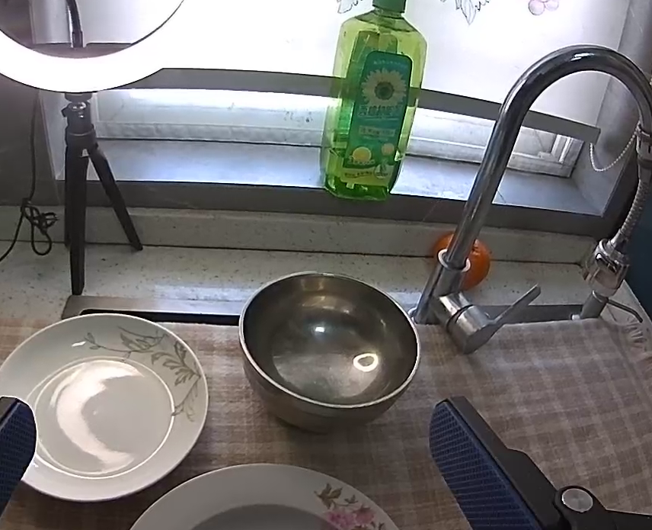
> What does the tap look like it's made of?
Shiny chrome-like metal
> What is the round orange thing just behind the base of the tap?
It looks like an orange-coloured fruit or vegetable, partly hidden by the tap.
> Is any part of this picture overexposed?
Yes, the ring light at the top left
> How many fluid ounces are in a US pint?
16 fluid ounces
> Distance from the tripod at 76,126 to the green soap bottle at 372,101?
30.0 centimetres
